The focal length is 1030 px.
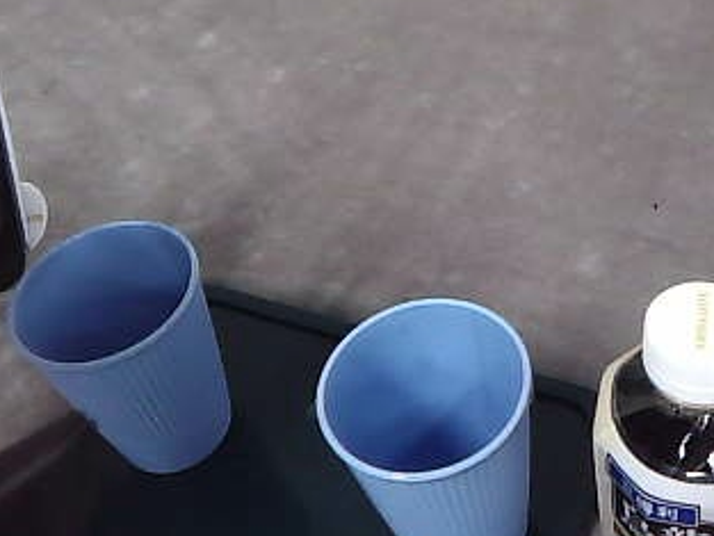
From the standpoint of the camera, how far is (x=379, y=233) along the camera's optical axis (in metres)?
0.605

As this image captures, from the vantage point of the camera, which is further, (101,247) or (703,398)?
(101,247)

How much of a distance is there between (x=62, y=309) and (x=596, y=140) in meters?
0.324

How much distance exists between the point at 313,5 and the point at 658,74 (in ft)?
0.890

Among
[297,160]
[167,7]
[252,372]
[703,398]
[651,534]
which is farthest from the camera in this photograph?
[167,7]

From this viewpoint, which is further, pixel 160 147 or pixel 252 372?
pixel 160 147

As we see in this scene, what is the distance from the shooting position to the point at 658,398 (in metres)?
0.286

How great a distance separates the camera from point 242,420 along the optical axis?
533mm

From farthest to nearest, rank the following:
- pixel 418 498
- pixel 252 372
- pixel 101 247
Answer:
pixel 252 372
pixel 101 247
pixel 418 498

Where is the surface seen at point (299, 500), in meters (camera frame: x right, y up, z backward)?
(-0.026, -0.109, -0.495)

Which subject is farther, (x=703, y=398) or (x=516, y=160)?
(x=516, y=160)

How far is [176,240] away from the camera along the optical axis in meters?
0.479

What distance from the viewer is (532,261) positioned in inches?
22.35

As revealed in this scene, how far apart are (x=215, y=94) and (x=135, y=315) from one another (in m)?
0.253

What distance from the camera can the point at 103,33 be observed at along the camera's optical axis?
80.2 cm

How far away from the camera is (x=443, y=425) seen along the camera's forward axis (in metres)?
0.463

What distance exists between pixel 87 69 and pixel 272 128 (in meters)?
0.176

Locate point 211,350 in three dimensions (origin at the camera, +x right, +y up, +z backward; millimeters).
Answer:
(-67, -38, -490)

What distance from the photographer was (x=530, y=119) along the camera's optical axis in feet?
2.111

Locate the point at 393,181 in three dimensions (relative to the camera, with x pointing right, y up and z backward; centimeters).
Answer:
(2.2, 5.4, -63.2)

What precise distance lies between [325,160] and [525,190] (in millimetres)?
133

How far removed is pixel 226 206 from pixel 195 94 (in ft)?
0.399

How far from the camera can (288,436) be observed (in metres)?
0.521
